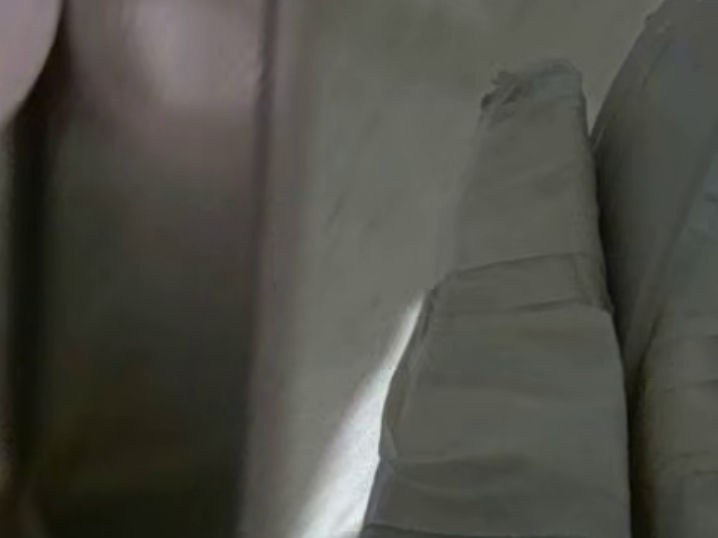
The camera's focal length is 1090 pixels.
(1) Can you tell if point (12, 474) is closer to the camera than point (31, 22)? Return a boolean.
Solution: False
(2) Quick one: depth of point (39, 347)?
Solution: 39.0 centimeters.
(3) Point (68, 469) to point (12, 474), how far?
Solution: 2.9 centimeters.
